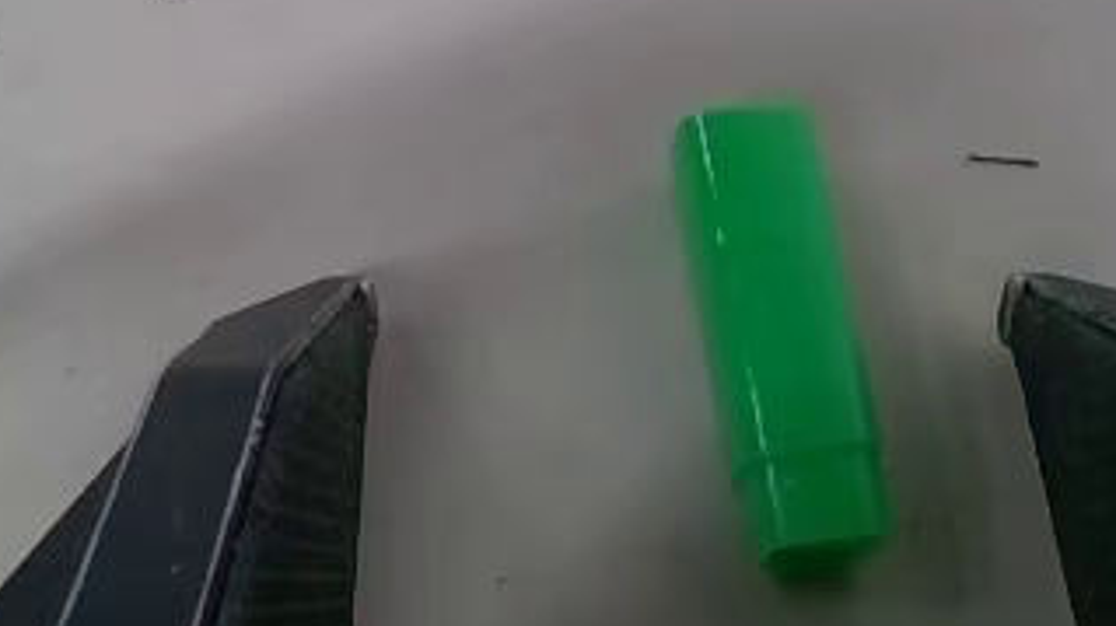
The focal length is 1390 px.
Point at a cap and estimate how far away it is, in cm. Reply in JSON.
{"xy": [778, 337], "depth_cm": 9.9}
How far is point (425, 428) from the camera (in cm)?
10.5
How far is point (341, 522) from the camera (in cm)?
8.4
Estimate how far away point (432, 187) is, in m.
0.113
